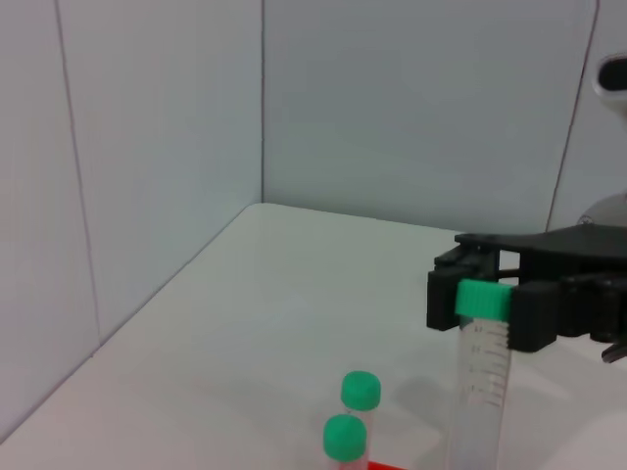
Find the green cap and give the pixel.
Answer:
[483,299]

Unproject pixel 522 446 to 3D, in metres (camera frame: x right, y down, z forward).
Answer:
(0.159, 0.154, 0.443)

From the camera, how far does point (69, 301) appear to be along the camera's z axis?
45.7cm

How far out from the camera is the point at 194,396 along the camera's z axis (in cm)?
46.8

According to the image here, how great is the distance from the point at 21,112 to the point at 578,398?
467 mm

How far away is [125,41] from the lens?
0.458m

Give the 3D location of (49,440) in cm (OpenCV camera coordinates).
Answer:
(-17.9, 14.1, 41.8)

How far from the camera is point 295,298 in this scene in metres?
0.607

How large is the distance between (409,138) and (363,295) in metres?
0.228

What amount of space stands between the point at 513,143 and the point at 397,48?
6.96 inches

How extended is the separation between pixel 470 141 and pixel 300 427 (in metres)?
0.427

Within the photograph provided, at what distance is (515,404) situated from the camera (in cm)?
48.3

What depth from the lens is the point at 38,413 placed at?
1.443 ft

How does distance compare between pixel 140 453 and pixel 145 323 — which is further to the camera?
pixel 145 323

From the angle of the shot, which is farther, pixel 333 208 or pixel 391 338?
pixel 333 208

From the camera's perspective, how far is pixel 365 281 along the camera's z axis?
644mm

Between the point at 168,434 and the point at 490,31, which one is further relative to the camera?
the point at 490,31

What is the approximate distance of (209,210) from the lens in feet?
2.216
